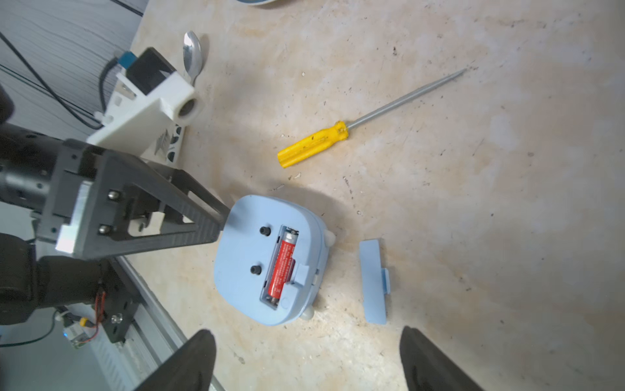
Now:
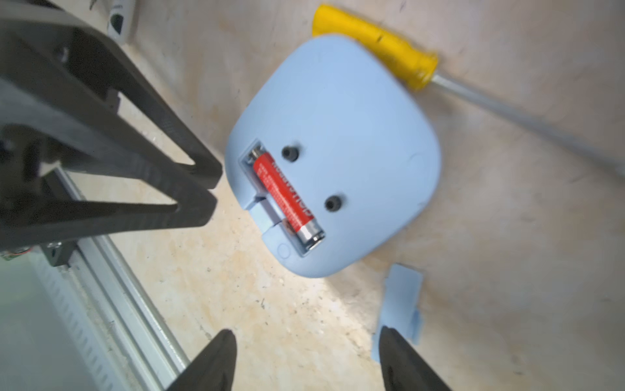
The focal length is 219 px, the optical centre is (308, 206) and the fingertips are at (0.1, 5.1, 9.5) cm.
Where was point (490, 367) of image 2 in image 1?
[449, 293]
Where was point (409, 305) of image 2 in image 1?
[377, 267]
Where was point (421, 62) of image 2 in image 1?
[337, 127]
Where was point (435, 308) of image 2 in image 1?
[396, 263]
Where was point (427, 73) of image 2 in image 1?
[343, 128]
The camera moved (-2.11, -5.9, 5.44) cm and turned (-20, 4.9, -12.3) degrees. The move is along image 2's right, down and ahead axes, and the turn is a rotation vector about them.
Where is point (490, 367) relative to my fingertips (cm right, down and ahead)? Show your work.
In image 1: (449, 293)
Lens distortion: small
With the camera's turn undone = (449, 293) rotated by (20, -4.9, 12.3) degrees = (402, 233)
Parallax in y = 233 - 367 = -134 px
Pixels from centre = 233 - 206 = 27 px
Depth = (focal length * move down - pixels from centre * move ahead) / parallax = (219 * (-5.9) - 27 * 5.44) / (-134) = (-1292.1 - 146.88) / (-134) = -1438.98 / (-134) = 10.7 cm
Right of the camera: about 9.0 cm
Down from the camera: about 7.3 cm
Offset = (right, down, depth) - fingertips = (9.0, 7.3, 10.7) - (0.1, 5.1, 9.5) = (8.9, 2.2, 1.2) cm
Between the fingers? no
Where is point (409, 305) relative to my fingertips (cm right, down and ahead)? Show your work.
In image 1: (377, 267)
Lens distortion: small
With the camera's turn undone = (377, 267) rotated by (20, -4.9, 12.3) degrees = (349, 200)
Parallax in y = 200 - 305 = -105 px
Pixels from centre = 200 - 206 = -6 px
Depth = (focal length * move down - pixels from centre * move ahead) / parallax = (219 * (-5.9) - (-6) * 5.44) / (-105) = (-1292.1 - (-32.64)) / (-105) = -1259.46 / (-105) = 12.0 cm
Right of the camera: about 5.6 cm
Down from the camera: about 5.0 cm
Offset = (right, down, depth) - fingertips = (5.6, 5.0, 12.0) - (0.1, 5.1, 9.5) = (5.5, -0.1, 2.5) cm
Between the fingers? no
